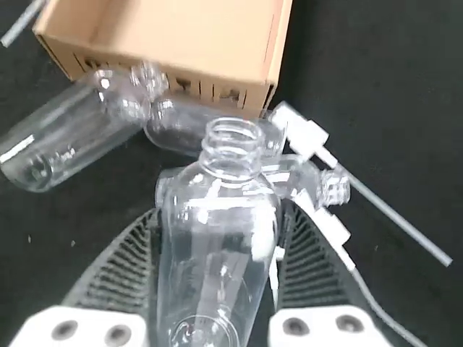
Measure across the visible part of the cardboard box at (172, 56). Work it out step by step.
Real size ≈ 15.2 cm
Opposite edges: (51, 56), (281, 56)
Size in the image = 281 − 51 = 230 px
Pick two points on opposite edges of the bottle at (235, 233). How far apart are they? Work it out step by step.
Real size ≈ 4.1 cm
Opposite edges: (163, 230), (277, 235)
Size in the image = √((277 − 163)² + (235 − 230)²) = 114 px
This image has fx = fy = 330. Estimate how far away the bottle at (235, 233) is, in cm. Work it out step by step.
Depth = focal length × real size / size in the image = 330 × 4.1 / 114 = 11.9 cm
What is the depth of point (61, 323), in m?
0.075
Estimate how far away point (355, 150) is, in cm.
24.3
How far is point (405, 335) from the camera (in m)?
0.207
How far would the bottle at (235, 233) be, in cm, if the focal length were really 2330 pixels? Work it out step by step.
Depth = focal length × real size / size in the image = 2330 × 4.1 / 114 = 83.8 cm
